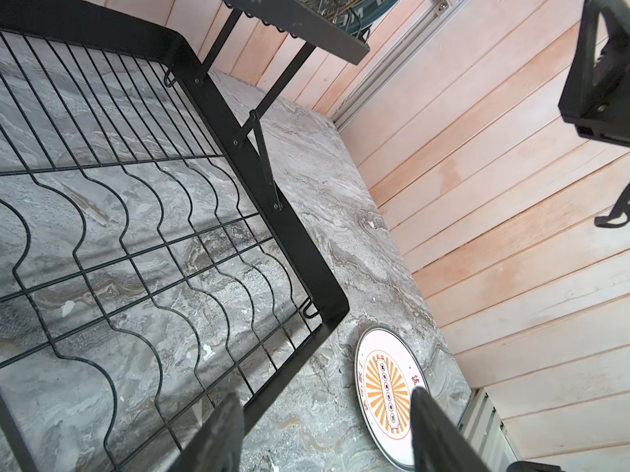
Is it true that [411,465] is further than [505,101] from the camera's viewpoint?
No

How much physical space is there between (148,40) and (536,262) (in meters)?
0.758

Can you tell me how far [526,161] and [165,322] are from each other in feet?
2.296

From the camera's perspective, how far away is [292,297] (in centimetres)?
41.0

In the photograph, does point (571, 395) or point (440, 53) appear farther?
point (440, 53)

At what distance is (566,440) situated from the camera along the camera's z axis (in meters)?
0.590

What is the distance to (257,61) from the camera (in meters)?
0.612

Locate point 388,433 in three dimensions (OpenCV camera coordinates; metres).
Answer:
(0.099, 0.247, 0.404)

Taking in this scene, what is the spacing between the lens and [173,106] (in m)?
0.417

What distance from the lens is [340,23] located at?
9.81 inches

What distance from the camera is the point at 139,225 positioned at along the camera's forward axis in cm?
31.4

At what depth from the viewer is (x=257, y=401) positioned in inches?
10.81

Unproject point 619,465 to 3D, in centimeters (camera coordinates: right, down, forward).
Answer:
(57.0, 40.0, 54.6)

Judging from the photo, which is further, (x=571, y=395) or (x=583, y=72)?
(x=571, y=395)

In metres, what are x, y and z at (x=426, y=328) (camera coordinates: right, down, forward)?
(0.232, 0.180, 0.623)

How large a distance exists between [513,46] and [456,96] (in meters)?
0.132

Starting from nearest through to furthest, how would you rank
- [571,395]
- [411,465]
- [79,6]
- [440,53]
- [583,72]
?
[583,72] → [79,6] → [411,465] → [571,395] → [440,53]

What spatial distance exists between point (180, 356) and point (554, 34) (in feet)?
2.665

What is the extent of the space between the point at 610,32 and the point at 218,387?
417mm

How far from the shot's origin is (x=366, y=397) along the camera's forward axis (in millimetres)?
406

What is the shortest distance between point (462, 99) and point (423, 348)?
0.523 meters

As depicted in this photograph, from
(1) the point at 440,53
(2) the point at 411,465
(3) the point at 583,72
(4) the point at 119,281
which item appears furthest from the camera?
(1) the point at 440,53

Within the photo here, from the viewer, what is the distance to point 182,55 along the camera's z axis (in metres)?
0.412
